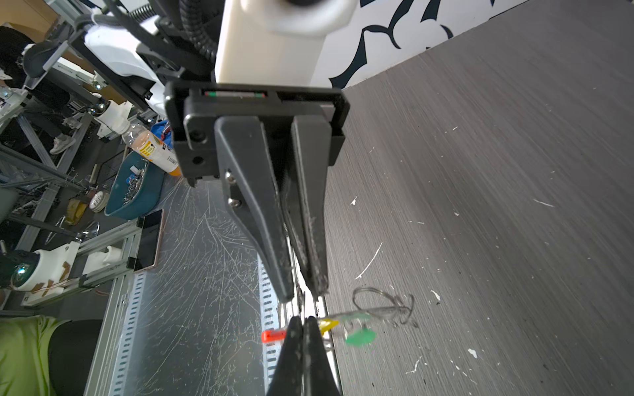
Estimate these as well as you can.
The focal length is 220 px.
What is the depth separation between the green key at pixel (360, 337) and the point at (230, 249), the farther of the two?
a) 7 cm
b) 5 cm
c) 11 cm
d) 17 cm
d
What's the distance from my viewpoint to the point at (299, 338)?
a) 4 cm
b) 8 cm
b
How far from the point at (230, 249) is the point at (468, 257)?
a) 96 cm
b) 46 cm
b
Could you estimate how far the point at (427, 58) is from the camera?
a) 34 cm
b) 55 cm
b
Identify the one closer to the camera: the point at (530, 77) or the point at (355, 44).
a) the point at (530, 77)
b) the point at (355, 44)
a
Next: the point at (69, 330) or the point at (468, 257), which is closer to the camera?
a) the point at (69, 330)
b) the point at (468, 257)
b
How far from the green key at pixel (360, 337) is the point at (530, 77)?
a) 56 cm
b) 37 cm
a
